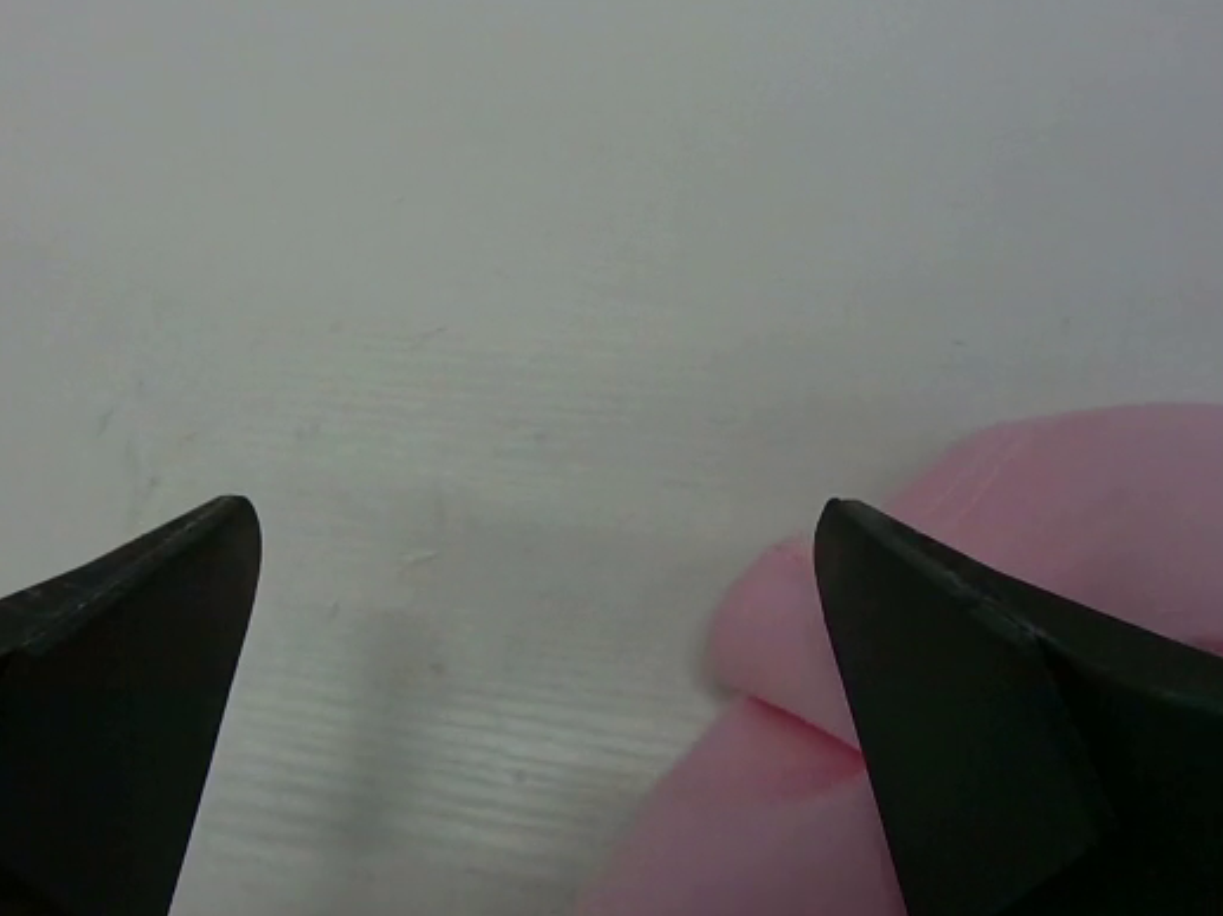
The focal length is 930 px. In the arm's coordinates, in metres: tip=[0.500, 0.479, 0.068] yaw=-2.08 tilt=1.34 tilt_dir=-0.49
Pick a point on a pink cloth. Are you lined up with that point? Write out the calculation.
Pink cloth: pixel (1150, 515)
Spot straight below the gripper: (539, 592)
Error right in the picture ≈ 0.127 m
Error up in the picture ≈ 0.013 m
Picture right, in the arm's axes = (cos(yaw), sin(yaw)) = (cos(-2.08), sin(-2.08)) = (-0.487, -0.873)
Picture up, in the arm's axes = (-sin(yaw), cos(yaw)) = (0.873, -0.487)
Move = error right × picture right + error up × picture up = 0.127 × (-0.487, -0.873) + 0.013 × (0.873, -0.487) = (-0.051, -0.117) m
Goal = tip + move = (0.500, 0.479) + (-0.051, -0.117) = (0.449, 0.362) m
Distance to move = √((-0.051)² + (-0.117)²) = 0.128 m
Lined up (within 0.02 m)? 0.128 ≥ 0.02, so no
